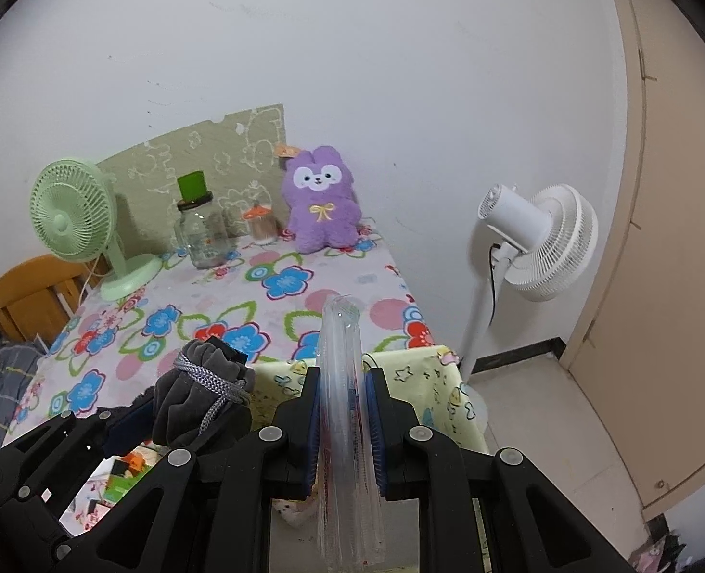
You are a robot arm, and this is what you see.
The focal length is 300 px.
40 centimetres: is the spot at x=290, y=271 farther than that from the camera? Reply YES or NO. YES
